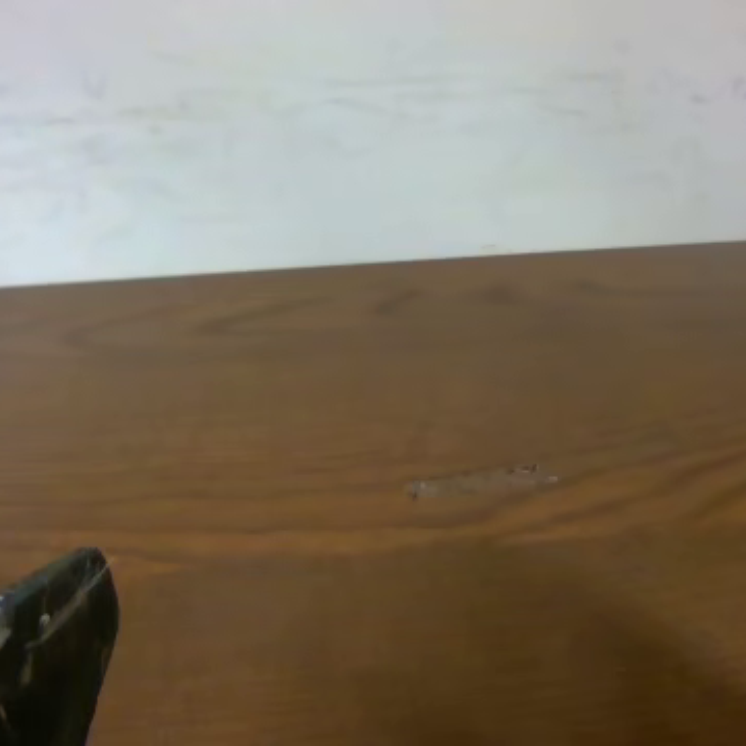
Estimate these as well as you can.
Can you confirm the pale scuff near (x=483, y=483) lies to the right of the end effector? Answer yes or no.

Yes.

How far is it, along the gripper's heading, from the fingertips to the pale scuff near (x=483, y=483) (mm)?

About 232 mm.

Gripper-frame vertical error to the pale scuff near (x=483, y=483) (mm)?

134 mm down.

